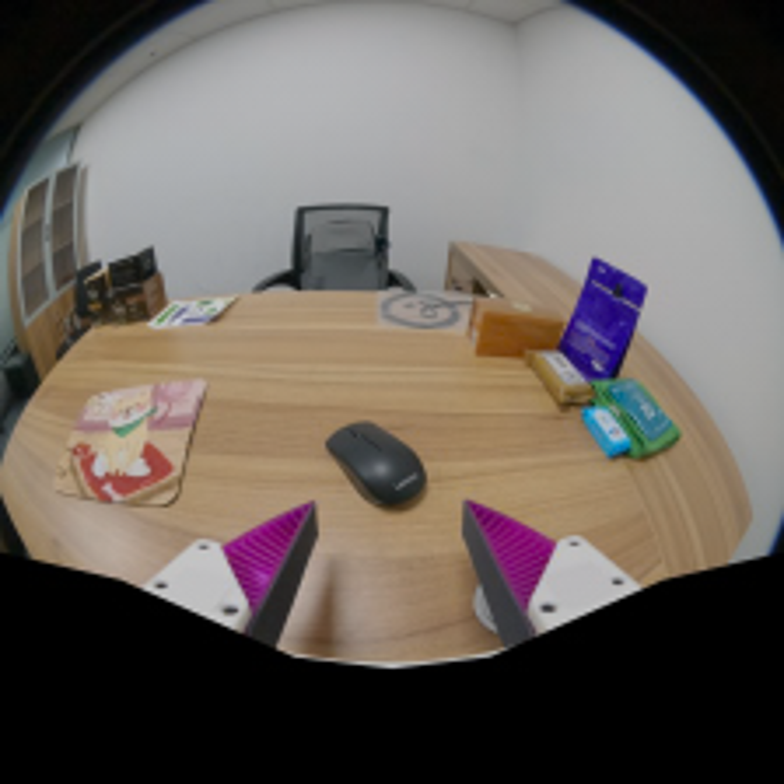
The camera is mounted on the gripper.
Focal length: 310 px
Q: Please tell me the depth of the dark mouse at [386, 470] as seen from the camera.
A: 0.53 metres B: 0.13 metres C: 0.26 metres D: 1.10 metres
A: C: 0.26 metres
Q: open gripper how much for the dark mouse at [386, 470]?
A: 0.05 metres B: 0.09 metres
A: A: 0.05 metres
